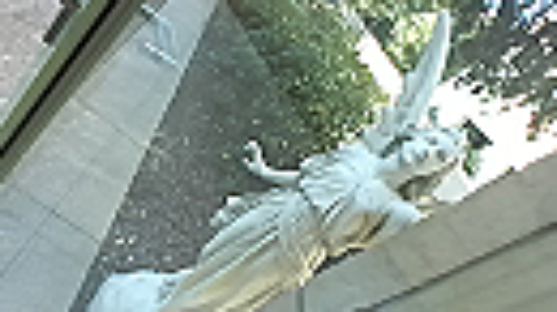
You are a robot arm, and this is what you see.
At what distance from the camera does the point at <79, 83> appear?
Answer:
67.4cm
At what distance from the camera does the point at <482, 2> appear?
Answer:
36.2cm
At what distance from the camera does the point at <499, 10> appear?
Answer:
35.8cm
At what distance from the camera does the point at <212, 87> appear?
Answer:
58.8cm
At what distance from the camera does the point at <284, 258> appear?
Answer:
94.6cm
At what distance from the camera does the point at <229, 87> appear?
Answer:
57.8cm
